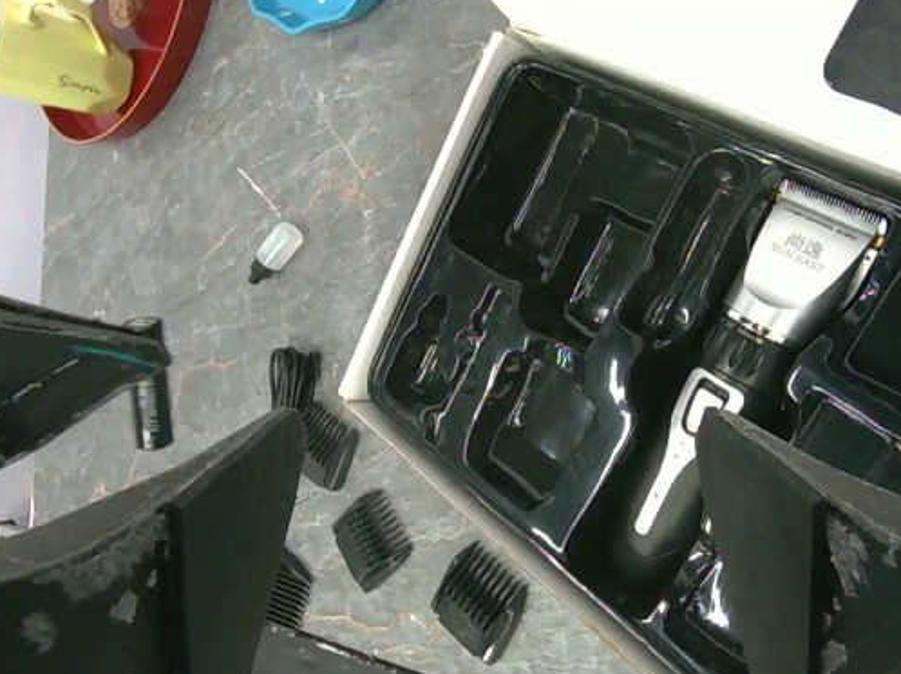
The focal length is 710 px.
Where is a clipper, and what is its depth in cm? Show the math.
Pixel: (815, 246)
Opposite edges: (644, 586), (839, 197)
Apparent span = sqrt((839 - 644)^2 + (586 - 197)^2) = 435 px
Real span: about 17.4 cm
Distance from the camera = focal length * real span / apparent span = 710 * 17.4 / 435 = 28.4 cm
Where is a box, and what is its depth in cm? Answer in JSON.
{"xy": [751, 78], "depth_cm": 26.2}
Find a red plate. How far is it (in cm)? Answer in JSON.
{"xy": [163, 35], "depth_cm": 61.0}
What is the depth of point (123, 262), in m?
0.642
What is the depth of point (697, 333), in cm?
28.6
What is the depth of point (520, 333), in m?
0.327
